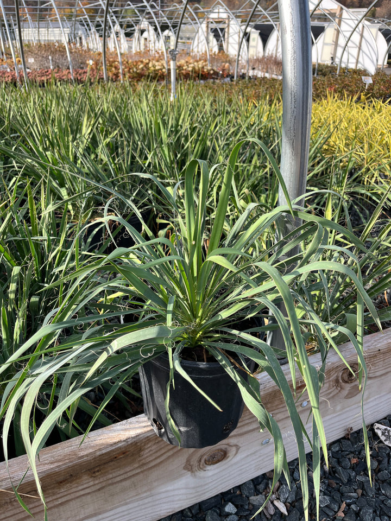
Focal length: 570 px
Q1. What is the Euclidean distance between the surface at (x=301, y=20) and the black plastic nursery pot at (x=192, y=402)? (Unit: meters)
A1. 0.785 meters.

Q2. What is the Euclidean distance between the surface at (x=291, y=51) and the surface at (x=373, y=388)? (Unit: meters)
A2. 0.738 meters.

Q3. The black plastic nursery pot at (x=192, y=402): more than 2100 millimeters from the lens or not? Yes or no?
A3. No.

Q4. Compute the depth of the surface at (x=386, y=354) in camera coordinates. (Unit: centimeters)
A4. 123.5 centimeters.

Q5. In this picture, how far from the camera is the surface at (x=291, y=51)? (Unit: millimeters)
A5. 1127 millimeters.

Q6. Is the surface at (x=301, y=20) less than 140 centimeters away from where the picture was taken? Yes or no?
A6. Yes.

